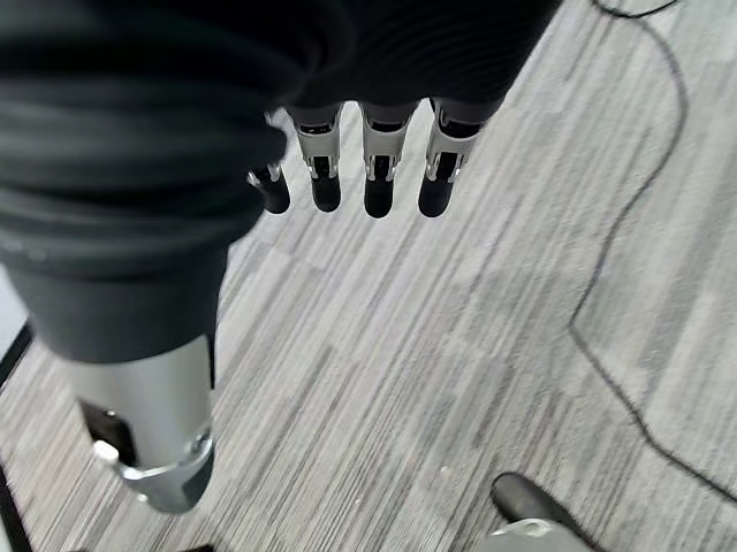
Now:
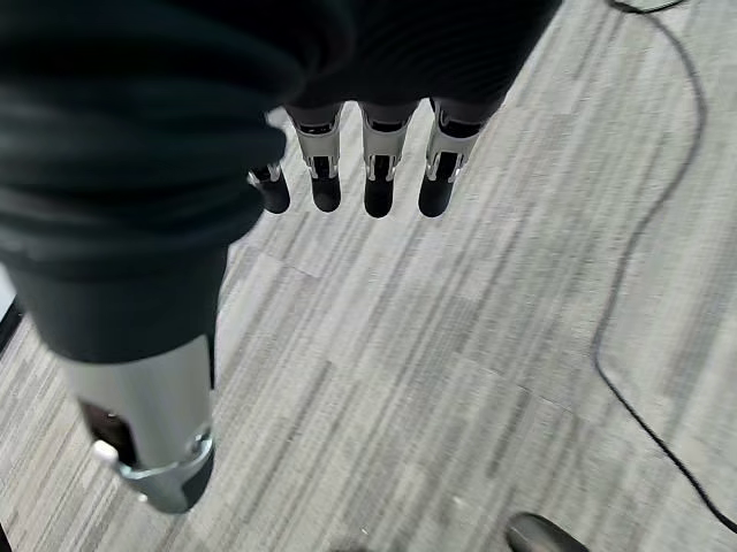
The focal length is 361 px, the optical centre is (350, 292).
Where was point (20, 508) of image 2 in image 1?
[37, 491]
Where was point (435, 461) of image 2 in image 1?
[425, 434]
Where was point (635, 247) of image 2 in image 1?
[617, 232]
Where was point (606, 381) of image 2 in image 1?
[586, 356]
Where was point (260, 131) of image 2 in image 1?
on the gripper
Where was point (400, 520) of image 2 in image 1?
[391, 489]
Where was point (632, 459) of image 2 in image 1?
[609, 427]
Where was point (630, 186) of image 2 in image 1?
[613, 177]
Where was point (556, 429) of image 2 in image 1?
[538, 401]
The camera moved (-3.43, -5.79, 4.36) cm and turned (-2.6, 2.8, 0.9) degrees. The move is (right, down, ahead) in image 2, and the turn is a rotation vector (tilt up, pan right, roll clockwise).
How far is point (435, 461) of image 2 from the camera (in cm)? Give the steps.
In image 1: (425, 434)
Lens distortion: small
Corrected for the turn = (425, 434) rotated by (2.6, -2.8, -0.9) degrees = (408, 413)
Parallax in y = 413 − 461 = -48 px
Pixels from centre = 413 − 292 = 121 px
Depth = (focal length × move down − pixels from centre × move ahead) / parallax = (361 × (-5.79) − 121 × 4.36) / (-48) = (-2090.19 − 527.56) / (-48) = -2617.75 / (-48) = 54.5 cm
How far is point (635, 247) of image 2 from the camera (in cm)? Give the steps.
In image 1: (617, 232)
Lens distortion: small
Corrected for the turn = (617, 232) rotated by (2.6, -2.8, -0.9) degrees = (592, 213)
Parallax in x = 592 − 635 = -43 px
Pixels from centre = 592 − 350 = 242 px
Depth = (focal length × move right − pixels from centre × move ahead) / parallax = (361 × (-3.43) − 242 × 4.36) / (-43) = (-1238.23 − 1055.12) / (-43) = -2293.35 / (-43) = 53.3 cm
